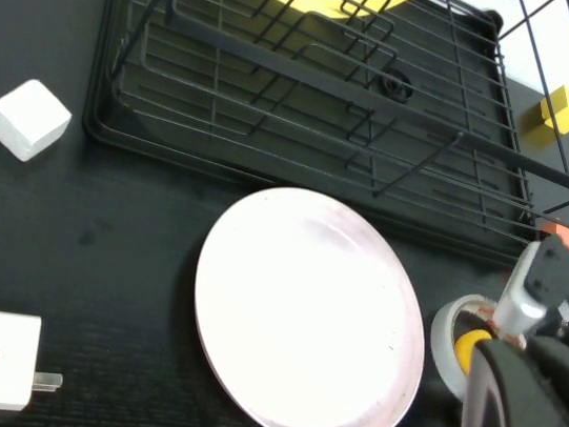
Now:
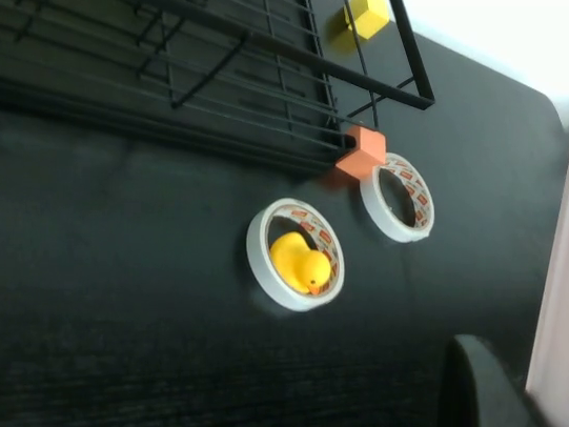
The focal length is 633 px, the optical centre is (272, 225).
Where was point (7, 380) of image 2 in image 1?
out of view
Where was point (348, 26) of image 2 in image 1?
[545, 122]
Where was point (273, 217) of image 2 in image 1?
[460, 311]
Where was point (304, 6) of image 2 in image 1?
[502, 103]
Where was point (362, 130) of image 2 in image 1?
[558, 228]
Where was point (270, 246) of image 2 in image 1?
[456, 341]
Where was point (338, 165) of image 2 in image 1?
hidden
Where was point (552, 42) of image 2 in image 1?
out of view
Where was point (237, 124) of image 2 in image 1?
[430, 214]
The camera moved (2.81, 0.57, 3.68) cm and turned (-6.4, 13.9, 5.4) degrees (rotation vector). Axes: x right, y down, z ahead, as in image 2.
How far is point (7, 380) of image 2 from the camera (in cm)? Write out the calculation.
In image 1: out of view, so can't triangulate
Estimated depth ≈ 37.0 cm
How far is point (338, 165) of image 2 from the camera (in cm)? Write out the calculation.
In image 1: hidden, so can't triangulate
Estimated depth ≈ 64.6 cm
